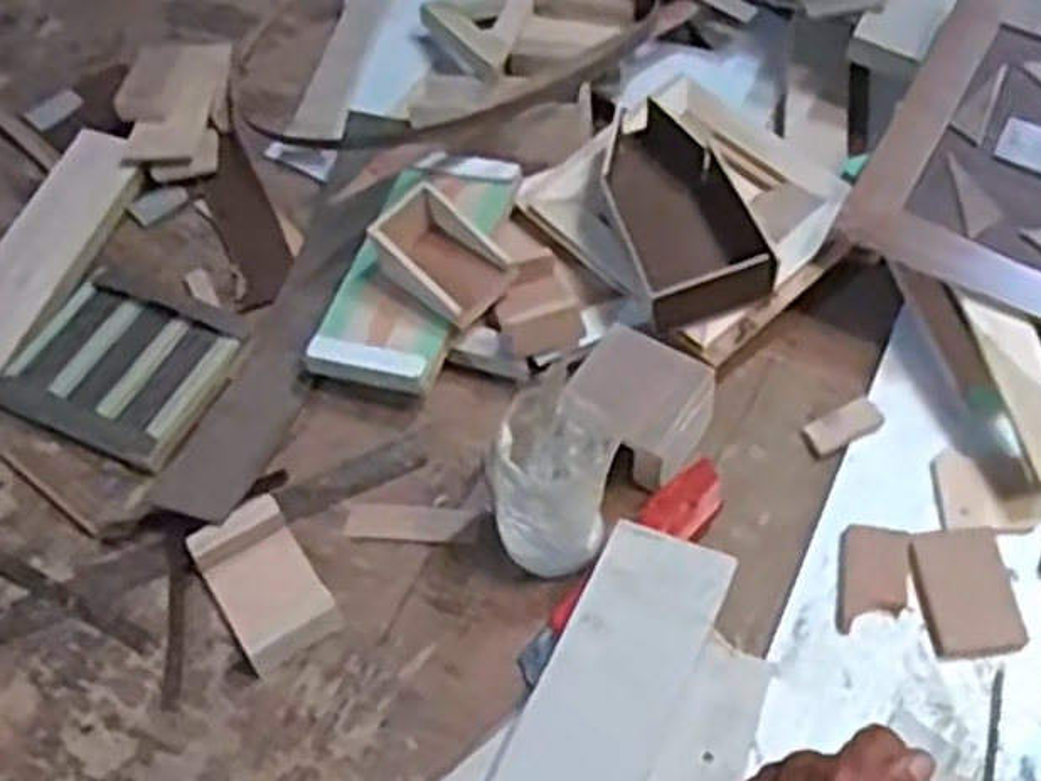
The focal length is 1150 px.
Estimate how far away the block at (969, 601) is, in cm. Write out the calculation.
Edge pixels: (948, 530), (985, 657)
Physical size: about 6.8 cm
Size in the image = sqrt((985 - 948)^2 + (657 - 530)^2) = 132 px
Distance = focal length * physical size / size in the image = 1150 * 6.8 / 132 = 59.2 cm
